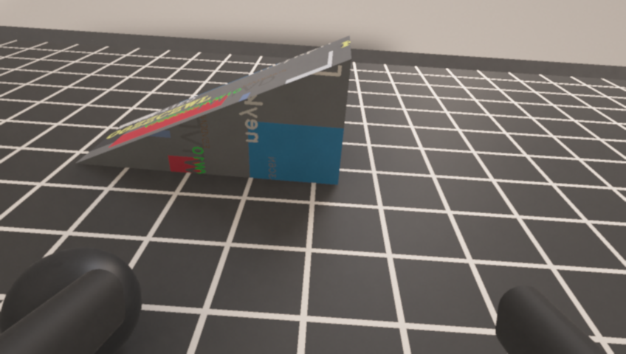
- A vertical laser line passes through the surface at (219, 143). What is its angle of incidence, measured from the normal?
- ~90°
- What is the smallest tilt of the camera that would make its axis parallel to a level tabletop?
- ~32°
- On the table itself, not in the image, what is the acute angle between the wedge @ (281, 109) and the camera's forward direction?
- ~88°
